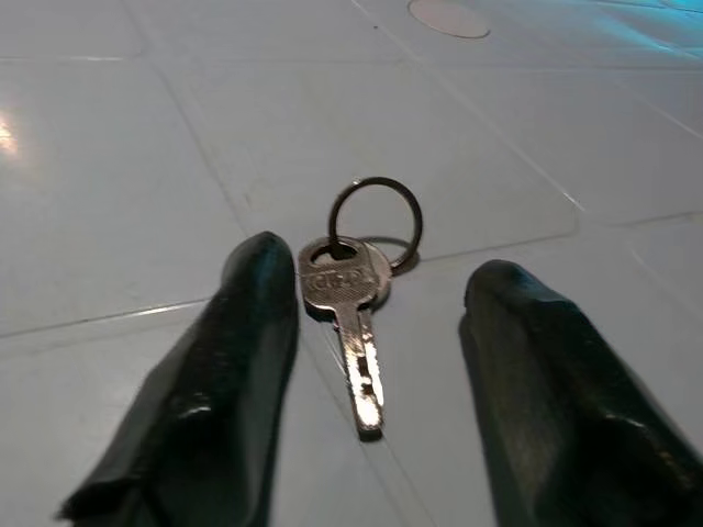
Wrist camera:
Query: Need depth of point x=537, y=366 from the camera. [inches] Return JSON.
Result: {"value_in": 3.0}
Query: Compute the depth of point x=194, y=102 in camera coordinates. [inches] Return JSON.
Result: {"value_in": 6.0}
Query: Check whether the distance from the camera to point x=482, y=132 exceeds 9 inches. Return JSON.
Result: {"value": false}
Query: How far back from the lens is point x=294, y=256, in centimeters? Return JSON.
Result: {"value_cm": 11.6}
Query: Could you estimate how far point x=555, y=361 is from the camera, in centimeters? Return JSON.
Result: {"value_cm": 7.1}
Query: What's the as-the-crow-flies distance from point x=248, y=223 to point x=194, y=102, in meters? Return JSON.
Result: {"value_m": 0.061}
